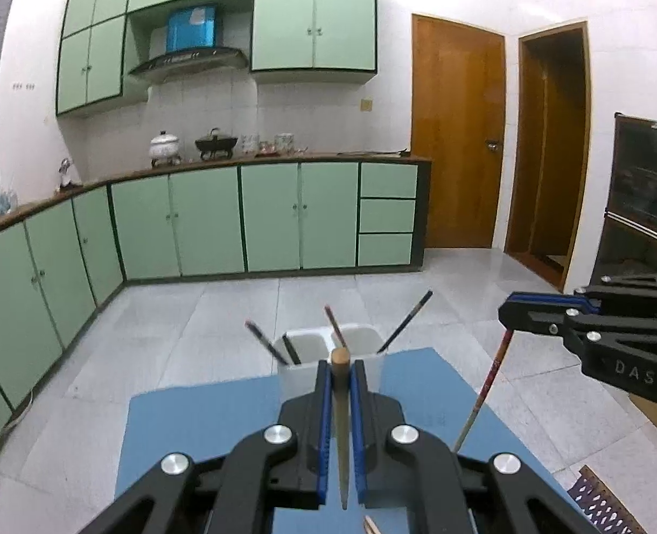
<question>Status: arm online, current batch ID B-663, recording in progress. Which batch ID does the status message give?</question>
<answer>B-663</answer>
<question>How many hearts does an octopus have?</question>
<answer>An octopus has three hearts.</answer>
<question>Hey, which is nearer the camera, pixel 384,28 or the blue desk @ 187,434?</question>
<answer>The blue desk @ 187,434 is closer.</answer>
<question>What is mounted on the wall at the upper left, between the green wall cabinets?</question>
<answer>A range hood</answer>
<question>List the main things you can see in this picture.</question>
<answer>Black grippers, thin sticks, a white container, a blue surface, green cabinets, pots on a counter, a range hood and brown doors.</answer>
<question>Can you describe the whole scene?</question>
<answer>A robot's black gripper holds a thin stick upright over a blue surface, with a white container of sticks just beyond it. Another black gripper reaches in from the right. Behind them is a kitchen with green cabinets, a pale tiled floor and brown doors.</answer>
